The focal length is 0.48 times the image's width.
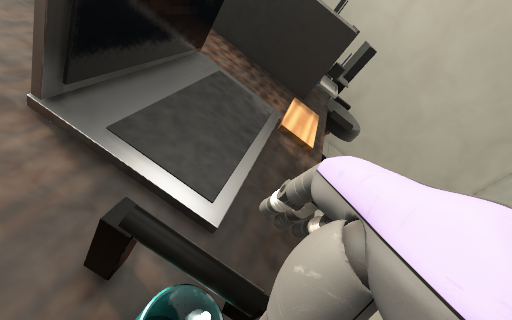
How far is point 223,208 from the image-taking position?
44.9 centimetres

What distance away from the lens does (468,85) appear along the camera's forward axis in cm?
265.3

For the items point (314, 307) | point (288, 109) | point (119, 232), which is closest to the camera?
point (314, 307)

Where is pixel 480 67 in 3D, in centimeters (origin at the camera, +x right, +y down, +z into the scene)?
(227.7, -93.8, 255.0)

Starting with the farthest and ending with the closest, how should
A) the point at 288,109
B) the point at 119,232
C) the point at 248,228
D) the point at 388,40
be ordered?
1. the point at 388,40
2. the point at 288,109
3. the point at 248,228
4. the point at 119,232

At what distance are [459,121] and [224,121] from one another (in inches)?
128.66

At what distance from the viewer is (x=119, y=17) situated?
0.405m

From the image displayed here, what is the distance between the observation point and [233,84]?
79.9 cm

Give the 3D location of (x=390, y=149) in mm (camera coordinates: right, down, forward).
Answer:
(1721, -134, 3217)

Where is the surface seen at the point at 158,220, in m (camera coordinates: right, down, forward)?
(-0.098, 0.061, 0.252)

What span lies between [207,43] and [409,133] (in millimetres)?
2924

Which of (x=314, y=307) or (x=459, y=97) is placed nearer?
(x=314, y=307)

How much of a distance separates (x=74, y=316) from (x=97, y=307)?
0.070 ft

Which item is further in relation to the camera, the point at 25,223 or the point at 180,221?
the point at 180,221

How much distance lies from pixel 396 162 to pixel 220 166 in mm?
3361

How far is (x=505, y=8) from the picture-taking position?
228.8cm

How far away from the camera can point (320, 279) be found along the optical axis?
75 mm

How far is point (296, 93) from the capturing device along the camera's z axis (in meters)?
1.144

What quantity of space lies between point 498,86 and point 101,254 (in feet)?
11.909

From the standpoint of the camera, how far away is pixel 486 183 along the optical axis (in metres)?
3.096

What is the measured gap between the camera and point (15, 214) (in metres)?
0.298

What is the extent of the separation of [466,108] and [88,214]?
3.565 m

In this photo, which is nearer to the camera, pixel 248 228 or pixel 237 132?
pixel 248 228
